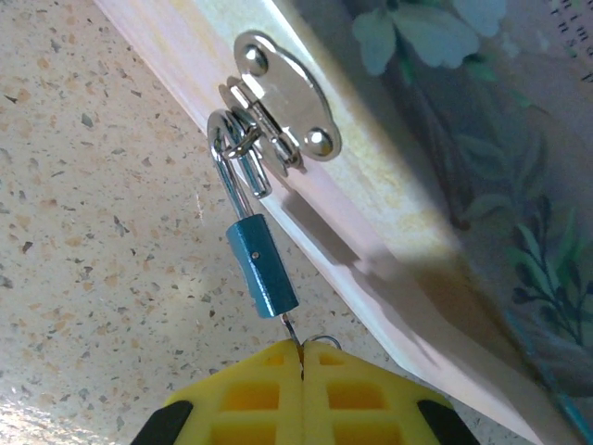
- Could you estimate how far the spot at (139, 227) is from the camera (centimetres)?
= 11.8
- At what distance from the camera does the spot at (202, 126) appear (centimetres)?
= 12.0
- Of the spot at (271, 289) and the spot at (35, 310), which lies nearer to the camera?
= spot at (271, 289)
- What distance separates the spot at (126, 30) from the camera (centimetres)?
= 10.7
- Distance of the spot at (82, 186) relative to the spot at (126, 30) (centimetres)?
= 4.9
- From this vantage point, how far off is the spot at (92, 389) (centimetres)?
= 11.3
